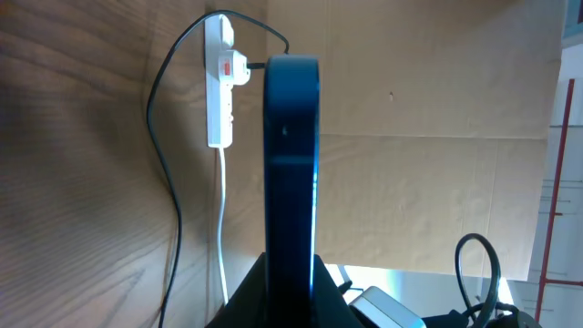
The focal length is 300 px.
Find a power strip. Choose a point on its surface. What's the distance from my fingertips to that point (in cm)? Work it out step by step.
Where the fingertips would meet: pixel (290, 269), depth: about 9.5 cm
Power strip: pixel (225, 60), depth: about 43.9 cm
Ahead = object depth - fingertip depth = 43.9 - 9.5 = 34.4 cm
Right of the fingertips: about -10.1 cm
Down from the fingertips: about -18.8 cm
Distance = sqrt(ahead^2 + right^2 + down^2) = sqrt(34.4^2 + (-10.1)^2 + (-18.8)^2) = 40.5 cm
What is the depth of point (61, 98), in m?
0.215
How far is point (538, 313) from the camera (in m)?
3.309
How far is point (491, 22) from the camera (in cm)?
77.4
